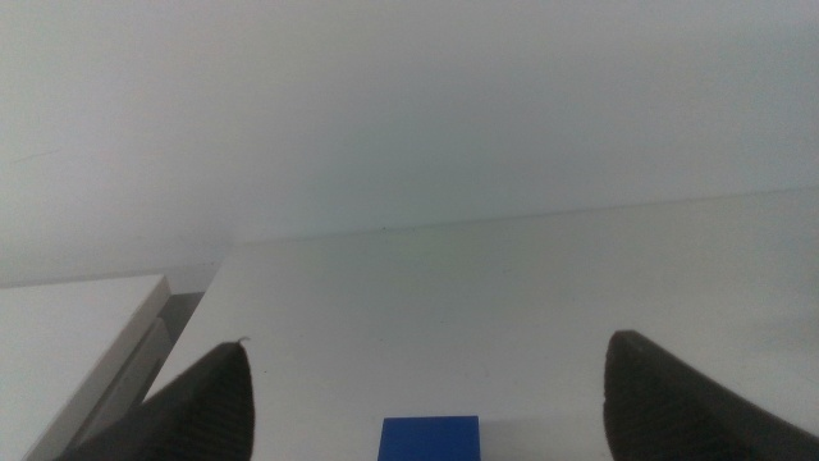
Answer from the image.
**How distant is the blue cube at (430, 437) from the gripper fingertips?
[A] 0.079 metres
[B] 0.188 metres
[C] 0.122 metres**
[B] 0.188 metres

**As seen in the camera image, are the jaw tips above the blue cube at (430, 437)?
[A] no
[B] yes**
[B] yes

